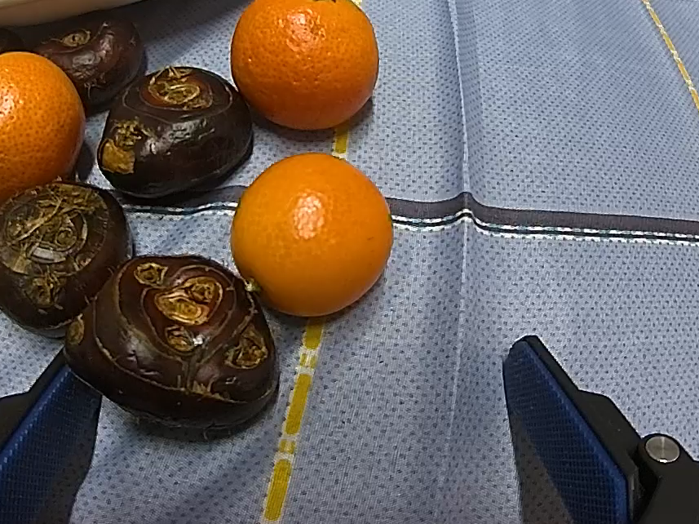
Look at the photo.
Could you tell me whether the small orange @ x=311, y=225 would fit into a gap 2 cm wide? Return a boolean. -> False
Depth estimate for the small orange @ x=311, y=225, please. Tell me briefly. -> 10.1 cm or so.
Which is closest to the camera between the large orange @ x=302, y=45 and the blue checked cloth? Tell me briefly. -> The large orange is closest.
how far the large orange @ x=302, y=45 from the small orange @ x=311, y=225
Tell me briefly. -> Around 5.5 cm, point to point.
